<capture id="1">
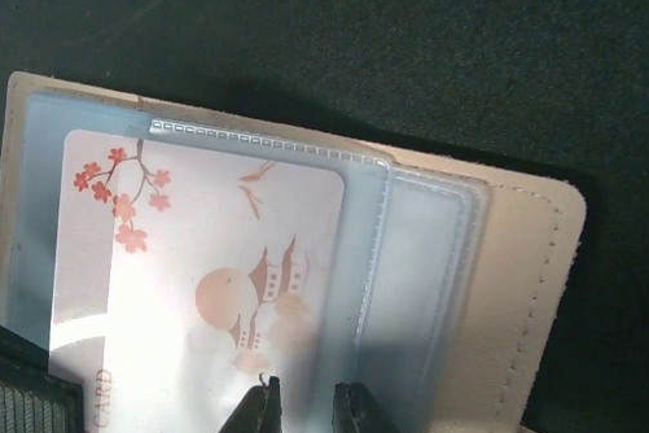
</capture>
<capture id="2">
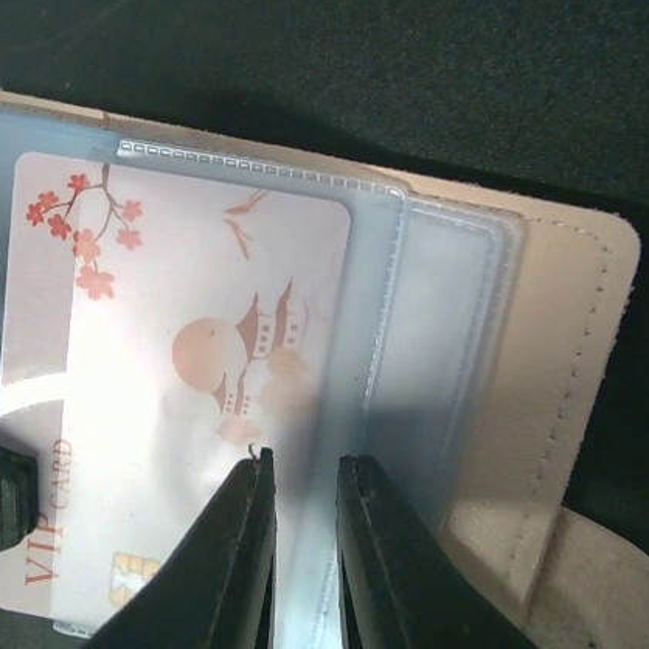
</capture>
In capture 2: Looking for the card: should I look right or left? left
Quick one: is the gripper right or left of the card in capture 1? right
